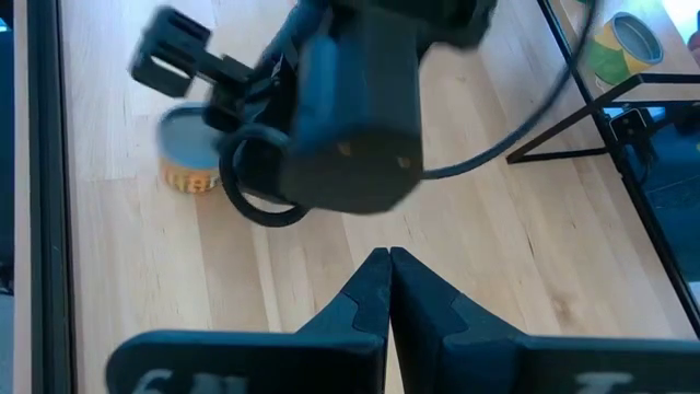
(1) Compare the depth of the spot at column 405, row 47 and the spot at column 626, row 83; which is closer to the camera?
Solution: The spot at column 405, row 47
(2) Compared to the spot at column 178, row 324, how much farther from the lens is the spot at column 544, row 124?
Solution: 23.5 cm
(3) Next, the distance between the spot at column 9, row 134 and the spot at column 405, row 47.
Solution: 39.3 cm
